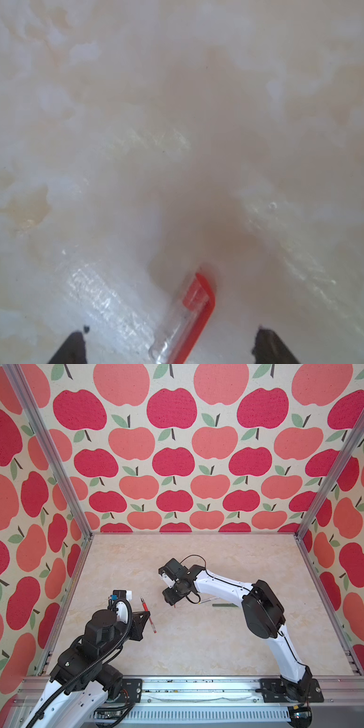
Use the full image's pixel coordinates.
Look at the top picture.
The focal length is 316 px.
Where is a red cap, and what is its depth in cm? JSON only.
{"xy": [190, 315], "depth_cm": 12.8}
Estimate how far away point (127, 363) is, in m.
0.13
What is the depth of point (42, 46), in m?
0.13
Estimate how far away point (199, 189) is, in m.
0.12
